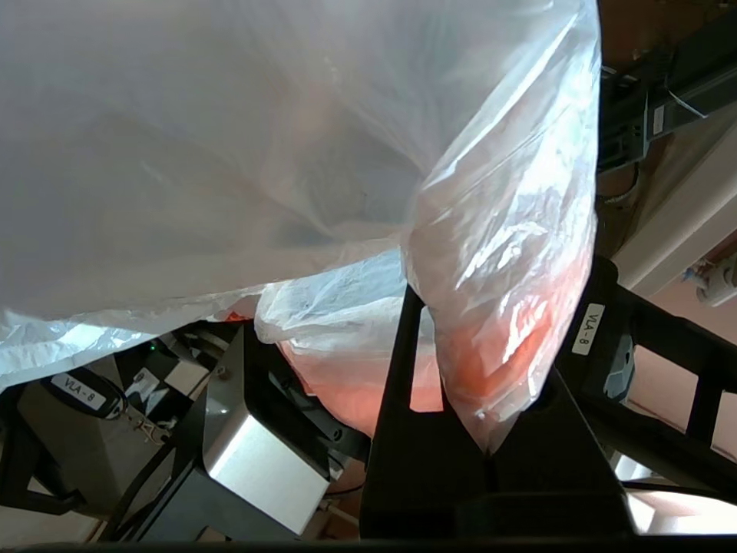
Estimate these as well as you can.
please estimate depth for the point at column 732, row 55
Round it. Use a full sentence.
The distance between the lens and the point at column 732, row 55 is 16 inches.

Which is further off, the point at column 65, row 423 or the point at column 208, row 445? Use a full sentence.
Between the point at column 65, row 423 and the point at column 208, row 445, the more distant from the lens is the point at column 65, row 423.

camera to the point at column 226, row 401 distance pls
Round it. Use a full sentence.
The point at column 226, row 401 is at a depth of 16 inches.

